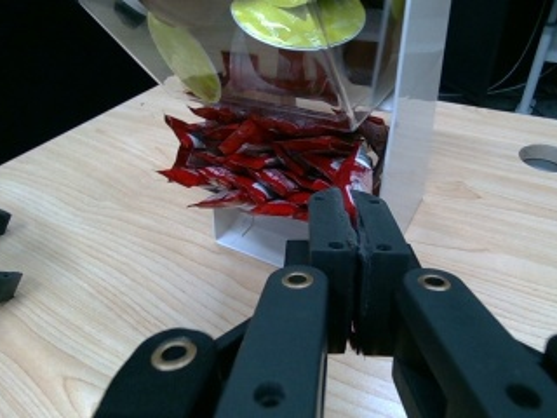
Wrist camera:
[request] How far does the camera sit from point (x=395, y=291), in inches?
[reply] Point (x=395, y=291) sits about 3.0in away.
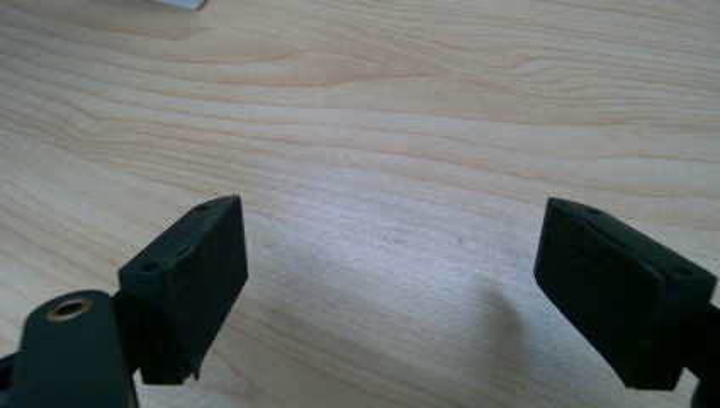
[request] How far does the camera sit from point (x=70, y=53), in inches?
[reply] Point (x=70, y=53) sits about 6.8in away.
